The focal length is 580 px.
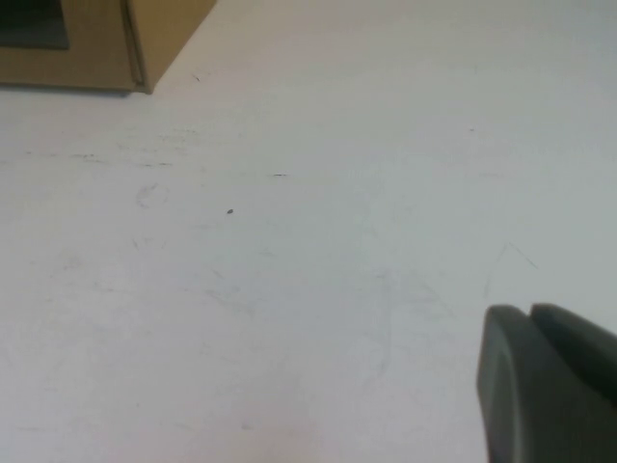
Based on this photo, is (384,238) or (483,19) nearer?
(384,238)

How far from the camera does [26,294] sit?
0.978ft

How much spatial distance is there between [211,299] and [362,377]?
86 millimetres

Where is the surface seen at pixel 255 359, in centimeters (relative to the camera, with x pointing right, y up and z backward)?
(-2.0, -5.5, -26.5)

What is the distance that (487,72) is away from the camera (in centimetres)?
47.8

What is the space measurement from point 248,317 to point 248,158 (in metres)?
0.14

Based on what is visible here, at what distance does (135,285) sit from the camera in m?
0.30

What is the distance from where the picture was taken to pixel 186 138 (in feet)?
1.34

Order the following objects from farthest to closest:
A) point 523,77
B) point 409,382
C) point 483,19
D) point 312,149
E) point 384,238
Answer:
point 483,19
point 523,77
point 312,149
point 384,238
point 409,382

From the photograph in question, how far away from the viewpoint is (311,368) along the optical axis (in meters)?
0.26

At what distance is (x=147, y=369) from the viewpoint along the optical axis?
0.857ft

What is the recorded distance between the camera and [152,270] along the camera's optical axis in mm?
309

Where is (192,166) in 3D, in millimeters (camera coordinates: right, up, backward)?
(-71, 47, -382)

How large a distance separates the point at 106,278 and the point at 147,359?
62 mm

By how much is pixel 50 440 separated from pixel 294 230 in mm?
161

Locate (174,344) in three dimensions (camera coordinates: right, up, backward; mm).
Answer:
(-58, -50, -271)

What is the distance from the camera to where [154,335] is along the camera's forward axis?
27.6 cm

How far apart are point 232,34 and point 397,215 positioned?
0.950 ft

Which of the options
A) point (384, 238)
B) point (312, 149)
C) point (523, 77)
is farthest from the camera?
point (523, 77)

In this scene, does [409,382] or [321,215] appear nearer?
[409,382]

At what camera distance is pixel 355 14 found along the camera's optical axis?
1.874 ft

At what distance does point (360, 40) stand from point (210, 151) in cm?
21.1

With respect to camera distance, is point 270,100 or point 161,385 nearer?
point 161,385
